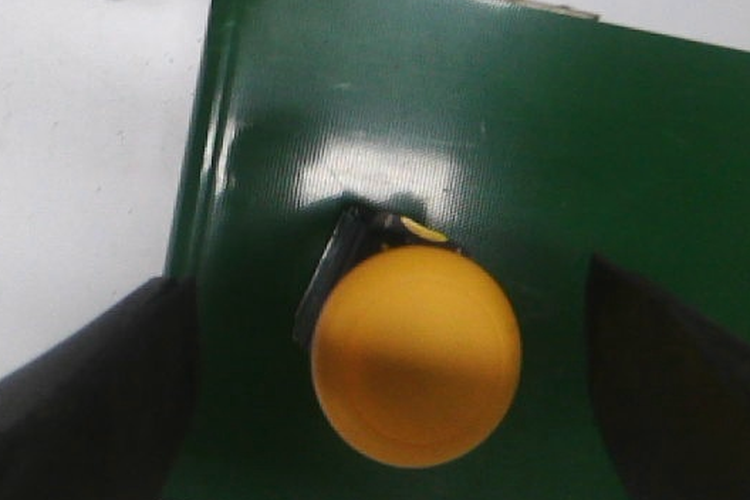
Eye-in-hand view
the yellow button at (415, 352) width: 4.2 cm
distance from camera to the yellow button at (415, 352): 13.5 cm
